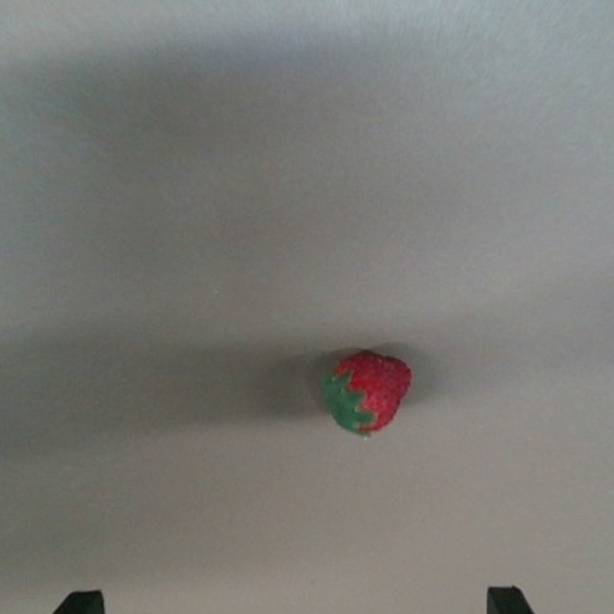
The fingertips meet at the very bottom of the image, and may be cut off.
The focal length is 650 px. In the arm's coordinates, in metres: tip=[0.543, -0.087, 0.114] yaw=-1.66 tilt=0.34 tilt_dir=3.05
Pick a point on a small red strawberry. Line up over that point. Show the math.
Small red strawberry: pixel (367, 385)
Going straight down, the gripper lands at: (311, 373)
Offset right in the image ≈ 0.023 m
Offset up in the image ≈ 0.004 m
Image right, in the arm's axes = (cos(yaw), sin(yaw)) = (cos(-1.66), sin(-1.66)) = (-0.089, -0.996)
Image up, in the arm's axes = (-sin(yaw), cos(yaw)) = (0.996, -0.089)
Move = offset right × image right + offset up × image up = 0.023 × (-0.089, -0.996) + 0.004 × (0.996, -0.089) = (0.002, -0.023) m
Target = tip + move = (0.543, -0.087) + (0.002, -0.023) = (0.545, -0.110) m
Length of the move = √(0.002² + (-0.023)²) = 0.023 m
Already lined up (within 0.02 m)? 0.023 ≥ 0.02, so no
